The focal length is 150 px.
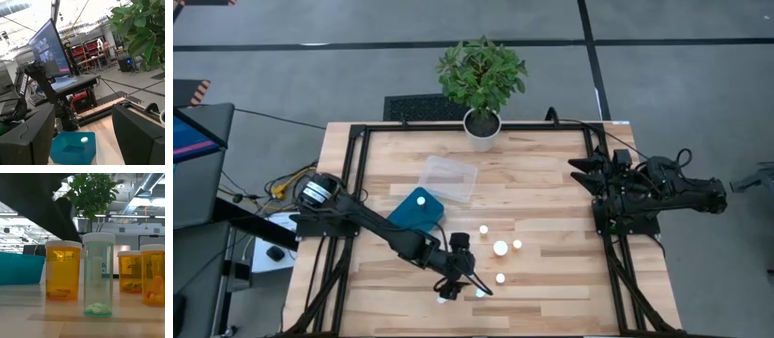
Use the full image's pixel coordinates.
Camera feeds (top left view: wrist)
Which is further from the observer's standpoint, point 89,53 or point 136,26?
point 89,53

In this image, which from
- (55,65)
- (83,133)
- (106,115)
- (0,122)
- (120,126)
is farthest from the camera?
(55,65)

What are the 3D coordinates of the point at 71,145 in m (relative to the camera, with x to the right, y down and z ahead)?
(-0.053, 0.286, 0.671)

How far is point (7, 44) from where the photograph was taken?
14.980 ft

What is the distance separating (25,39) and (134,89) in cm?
365.5

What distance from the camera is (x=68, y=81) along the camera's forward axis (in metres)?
1.516

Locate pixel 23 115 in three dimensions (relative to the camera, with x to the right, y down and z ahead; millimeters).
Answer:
(-193, 107, 463)

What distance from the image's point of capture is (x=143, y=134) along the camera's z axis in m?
0.068

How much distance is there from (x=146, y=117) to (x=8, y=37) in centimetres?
490.9

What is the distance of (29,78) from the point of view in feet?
1.958

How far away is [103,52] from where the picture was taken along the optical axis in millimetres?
5854

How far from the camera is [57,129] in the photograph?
2.648 feet

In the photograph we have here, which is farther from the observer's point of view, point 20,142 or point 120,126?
point 120,126

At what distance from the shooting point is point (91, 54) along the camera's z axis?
5.774m

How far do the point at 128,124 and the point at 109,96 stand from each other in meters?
3.967

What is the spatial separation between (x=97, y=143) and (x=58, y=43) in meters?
0.777

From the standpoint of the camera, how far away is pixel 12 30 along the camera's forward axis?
14.743 ft
